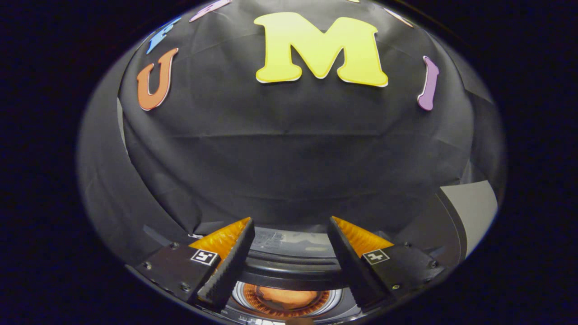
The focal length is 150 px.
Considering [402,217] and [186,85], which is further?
[402,217]

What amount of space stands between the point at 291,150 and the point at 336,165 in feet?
0.469

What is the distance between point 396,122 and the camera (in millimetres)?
320

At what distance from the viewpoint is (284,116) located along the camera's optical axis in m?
0.340

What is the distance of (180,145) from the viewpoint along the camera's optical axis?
0.411m

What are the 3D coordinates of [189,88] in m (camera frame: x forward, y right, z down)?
(0.287, -0.308, -0.259)

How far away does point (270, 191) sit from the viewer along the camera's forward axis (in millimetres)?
485

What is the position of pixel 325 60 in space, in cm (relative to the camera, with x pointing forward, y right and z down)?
(23.8, 7.2, -26.8)

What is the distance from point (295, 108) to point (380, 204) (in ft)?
1.664

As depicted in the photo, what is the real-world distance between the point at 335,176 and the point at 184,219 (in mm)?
835

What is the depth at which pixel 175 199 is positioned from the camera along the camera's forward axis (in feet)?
1.812

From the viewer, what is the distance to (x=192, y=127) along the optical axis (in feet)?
1.215

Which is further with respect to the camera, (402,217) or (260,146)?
(402,217)

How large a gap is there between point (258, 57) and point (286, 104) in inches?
6.46

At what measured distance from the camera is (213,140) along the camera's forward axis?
1.293 feet

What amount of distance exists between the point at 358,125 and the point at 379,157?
0.467 feet

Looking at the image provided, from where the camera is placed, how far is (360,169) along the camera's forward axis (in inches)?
16.35

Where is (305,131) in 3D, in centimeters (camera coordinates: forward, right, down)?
(36.1, 3.2, -9.5)

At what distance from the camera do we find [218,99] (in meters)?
0.315

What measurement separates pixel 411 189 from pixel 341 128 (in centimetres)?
44.4

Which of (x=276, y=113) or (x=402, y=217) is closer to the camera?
(x=276, y=113)
